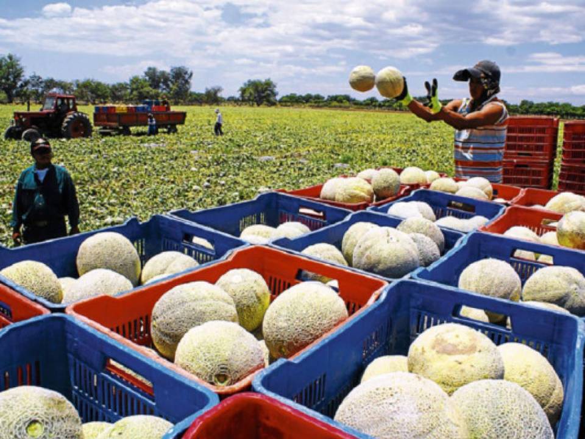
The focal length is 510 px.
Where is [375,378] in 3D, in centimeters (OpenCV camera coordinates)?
(34, 65, 209)

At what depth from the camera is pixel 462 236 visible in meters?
4.32

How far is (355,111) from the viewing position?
75.1 m

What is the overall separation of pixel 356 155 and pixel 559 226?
596 inches

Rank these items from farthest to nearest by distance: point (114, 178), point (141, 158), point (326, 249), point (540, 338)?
point (141, 158)
point (114, 178)
point (326, 249)
point (540, 338)

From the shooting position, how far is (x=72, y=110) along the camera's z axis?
72.2ft

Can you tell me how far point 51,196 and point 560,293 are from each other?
14.5 ft

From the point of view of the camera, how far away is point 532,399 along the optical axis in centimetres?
208

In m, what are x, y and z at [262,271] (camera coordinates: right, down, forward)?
(-0.22, 0.38, 3.74)

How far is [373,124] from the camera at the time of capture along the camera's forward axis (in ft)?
138

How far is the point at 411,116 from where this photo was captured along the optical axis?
199 feet

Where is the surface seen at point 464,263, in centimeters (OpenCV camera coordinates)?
(133, 34, 398)

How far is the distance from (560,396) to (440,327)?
25.2 inches

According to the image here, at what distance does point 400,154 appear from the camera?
20.3 meters

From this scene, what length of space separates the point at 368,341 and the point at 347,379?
0.28m

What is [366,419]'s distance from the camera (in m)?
1.89

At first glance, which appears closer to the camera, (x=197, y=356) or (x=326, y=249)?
(x=197, y=356)

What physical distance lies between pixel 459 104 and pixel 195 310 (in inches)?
205

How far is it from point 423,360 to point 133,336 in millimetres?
1660

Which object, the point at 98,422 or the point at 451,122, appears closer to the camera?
the point at 98,422

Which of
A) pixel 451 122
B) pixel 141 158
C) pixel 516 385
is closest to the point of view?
pixel 516 385

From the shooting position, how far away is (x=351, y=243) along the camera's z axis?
427 cm

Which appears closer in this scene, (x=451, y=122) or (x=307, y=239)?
(x=307, y=239)
